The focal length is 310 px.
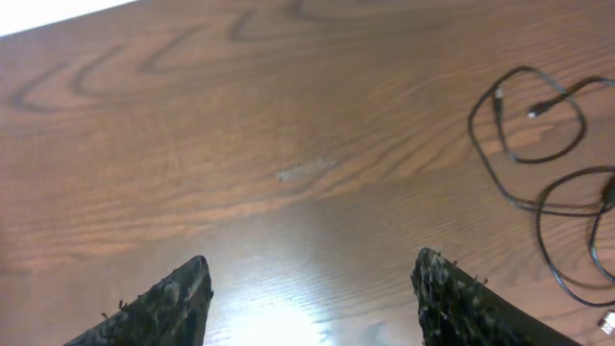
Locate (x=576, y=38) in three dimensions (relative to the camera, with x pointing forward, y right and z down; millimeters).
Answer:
(435, 382, -186)

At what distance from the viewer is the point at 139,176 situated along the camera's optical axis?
0.438 meters

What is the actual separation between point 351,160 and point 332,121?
2.36 inches

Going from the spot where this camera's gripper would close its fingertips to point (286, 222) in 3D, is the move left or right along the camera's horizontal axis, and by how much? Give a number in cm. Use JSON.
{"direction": "left", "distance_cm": 2.4}

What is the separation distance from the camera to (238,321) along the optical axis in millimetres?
421

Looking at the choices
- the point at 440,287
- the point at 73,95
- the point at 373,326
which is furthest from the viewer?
the point at 73,95

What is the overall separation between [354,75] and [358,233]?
22.0cm

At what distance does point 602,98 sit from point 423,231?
311mm

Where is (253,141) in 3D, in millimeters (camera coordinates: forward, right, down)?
(437, -72, -41)

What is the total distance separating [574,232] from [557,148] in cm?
11.5

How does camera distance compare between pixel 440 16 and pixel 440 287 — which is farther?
pixel 440 16

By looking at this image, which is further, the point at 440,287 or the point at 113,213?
the point at 113,213

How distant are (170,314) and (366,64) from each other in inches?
16.89

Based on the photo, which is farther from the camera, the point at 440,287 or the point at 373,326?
the point at 373,326

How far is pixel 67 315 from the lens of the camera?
427 mm

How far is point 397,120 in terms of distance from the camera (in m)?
0.434

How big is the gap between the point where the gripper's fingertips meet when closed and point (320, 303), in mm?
356

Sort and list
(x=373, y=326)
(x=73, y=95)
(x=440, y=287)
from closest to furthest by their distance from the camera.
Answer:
(x=440, y=287)
(x=373, y=326)
(x=73, y=95)

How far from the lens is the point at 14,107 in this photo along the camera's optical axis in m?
0.448

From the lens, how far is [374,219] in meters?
0.425

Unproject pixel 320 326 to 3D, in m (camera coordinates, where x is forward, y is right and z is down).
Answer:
(0.418, 0.021, 0.208)

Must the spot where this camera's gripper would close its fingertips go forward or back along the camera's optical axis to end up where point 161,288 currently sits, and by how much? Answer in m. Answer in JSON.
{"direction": "back", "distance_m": 0.023}

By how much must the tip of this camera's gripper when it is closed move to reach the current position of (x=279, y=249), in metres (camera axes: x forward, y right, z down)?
(0.331, -0.035, 0.072)

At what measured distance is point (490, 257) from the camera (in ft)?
1.371

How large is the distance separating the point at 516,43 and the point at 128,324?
0.546 meters

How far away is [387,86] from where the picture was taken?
437mm

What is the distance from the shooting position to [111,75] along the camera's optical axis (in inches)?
17.63
